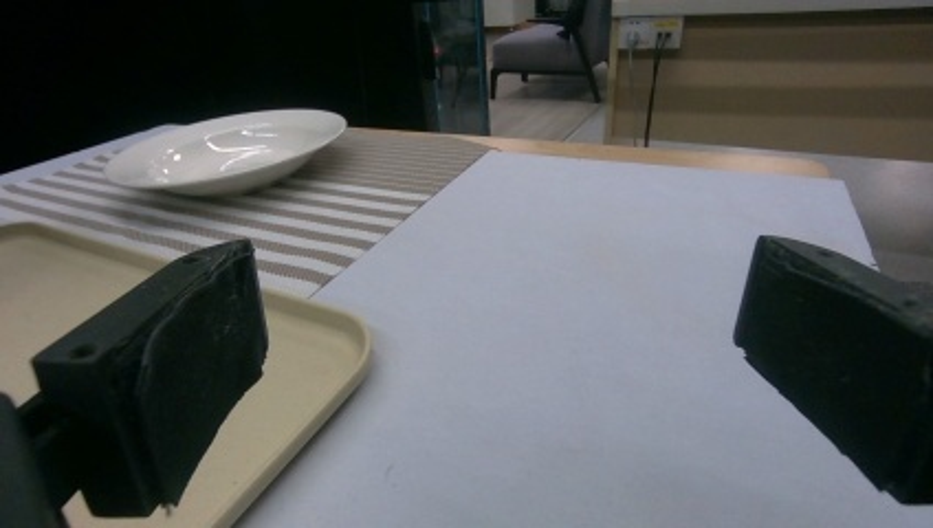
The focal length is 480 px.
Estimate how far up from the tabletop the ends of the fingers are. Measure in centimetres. ~9.1cm
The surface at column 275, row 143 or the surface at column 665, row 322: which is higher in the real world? The surface at column 275, row 143
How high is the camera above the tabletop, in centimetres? ~15.5cm
